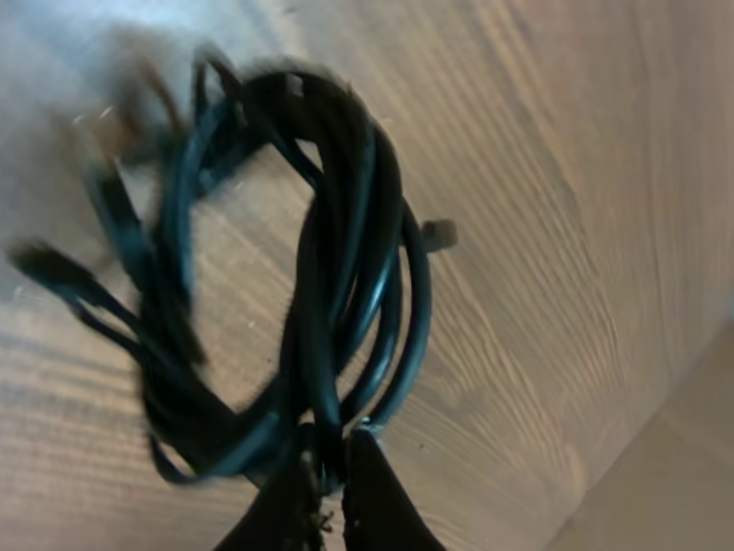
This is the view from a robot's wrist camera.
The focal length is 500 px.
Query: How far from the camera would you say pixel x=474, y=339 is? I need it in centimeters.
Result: 41.1 cm.
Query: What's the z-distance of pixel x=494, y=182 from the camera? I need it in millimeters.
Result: 340 mm.
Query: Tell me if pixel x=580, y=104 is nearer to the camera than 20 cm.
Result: No.
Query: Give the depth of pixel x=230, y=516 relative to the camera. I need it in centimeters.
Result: 32.9 cm.
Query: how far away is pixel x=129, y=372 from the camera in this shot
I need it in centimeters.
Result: 23.8 cm.
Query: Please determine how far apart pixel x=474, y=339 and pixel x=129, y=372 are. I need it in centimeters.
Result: 26.8 cm.
